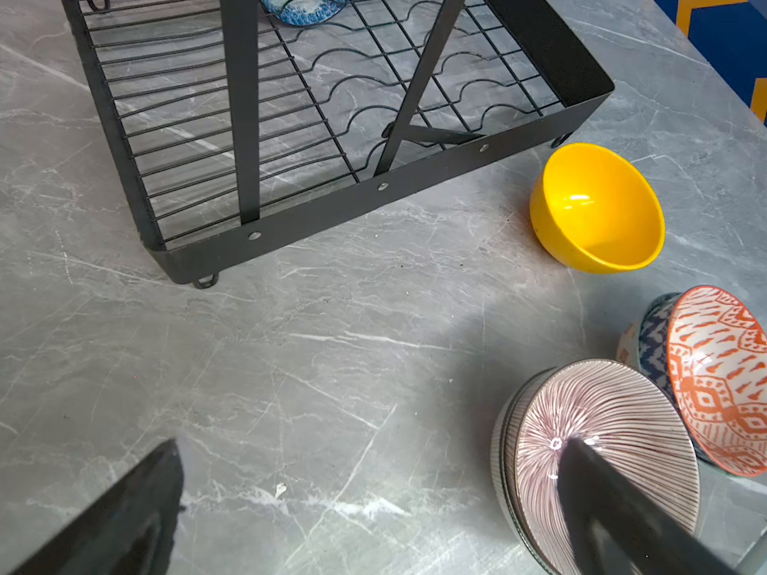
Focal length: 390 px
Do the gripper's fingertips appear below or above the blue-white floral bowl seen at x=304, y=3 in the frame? The gripper's fingertips appear below the blue-white floral bowl seen at x=304, y=3 in the frame.
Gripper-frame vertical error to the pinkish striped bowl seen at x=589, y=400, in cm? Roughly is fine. It's 12 centimeters down.
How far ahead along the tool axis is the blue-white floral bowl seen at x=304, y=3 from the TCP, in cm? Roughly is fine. 39 centimeters in the pointing direction.
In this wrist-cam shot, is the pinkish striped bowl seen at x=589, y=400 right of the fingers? Yes.
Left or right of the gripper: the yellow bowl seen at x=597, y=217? The yellow bowl seen at x=597, y=217? right.
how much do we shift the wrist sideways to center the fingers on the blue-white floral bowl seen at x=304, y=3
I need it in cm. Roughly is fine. 6 centimeters to the left, more or less.
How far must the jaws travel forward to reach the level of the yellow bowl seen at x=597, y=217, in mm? It's 272 millimeters.
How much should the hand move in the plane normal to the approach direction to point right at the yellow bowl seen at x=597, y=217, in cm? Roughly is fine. You'd move 22 centimeters to the right and 6 centimeters down.
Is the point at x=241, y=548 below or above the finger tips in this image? In the image, the point at x=241, y=548 is below the finger tips.
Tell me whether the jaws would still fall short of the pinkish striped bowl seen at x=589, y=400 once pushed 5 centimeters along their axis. Yes.
